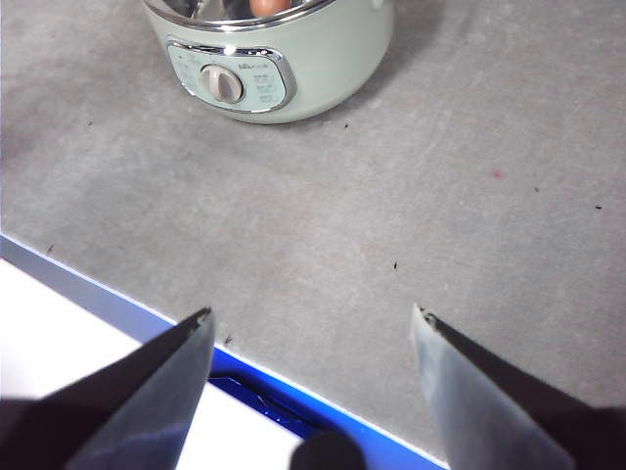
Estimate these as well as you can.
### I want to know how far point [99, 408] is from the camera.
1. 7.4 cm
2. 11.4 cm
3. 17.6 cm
1

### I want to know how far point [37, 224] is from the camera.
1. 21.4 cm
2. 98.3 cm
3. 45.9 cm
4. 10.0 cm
3

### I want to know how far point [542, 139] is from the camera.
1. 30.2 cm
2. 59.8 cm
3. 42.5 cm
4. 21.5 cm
3

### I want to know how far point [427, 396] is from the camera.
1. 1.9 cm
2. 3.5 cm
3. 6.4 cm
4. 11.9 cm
4

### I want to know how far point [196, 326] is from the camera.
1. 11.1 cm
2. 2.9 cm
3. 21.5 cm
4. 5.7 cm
1

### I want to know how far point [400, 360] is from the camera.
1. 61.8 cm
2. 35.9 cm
2

